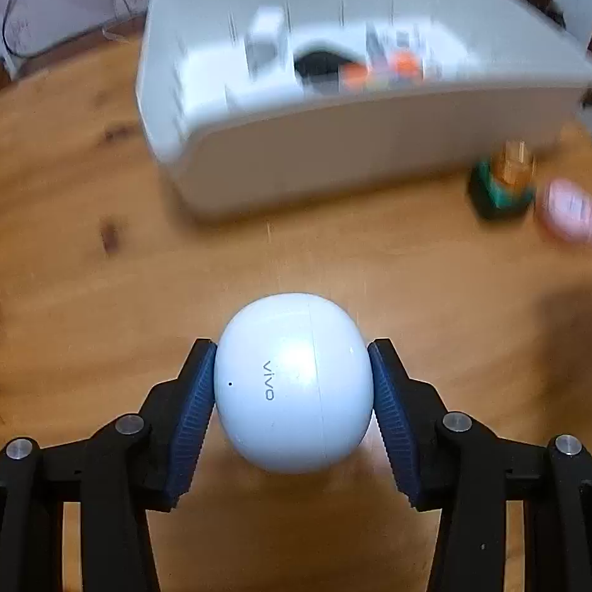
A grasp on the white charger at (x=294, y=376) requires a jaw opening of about 4.3 centimetres.
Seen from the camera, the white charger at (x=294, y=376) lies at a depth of 9.3 centimetres.
